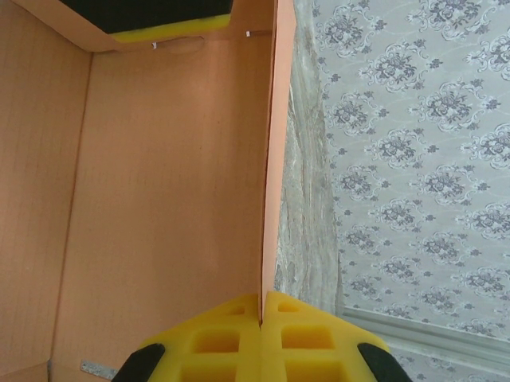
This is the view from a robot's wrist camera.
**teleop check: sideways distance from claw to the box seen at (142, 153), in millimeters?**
Close to 50 mm left.

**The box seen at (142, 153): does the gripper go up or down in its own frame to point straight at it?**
The gripper should go up.

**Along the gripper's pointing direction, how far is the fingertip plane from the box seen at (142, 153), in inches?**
2.3 in along the approach axis.

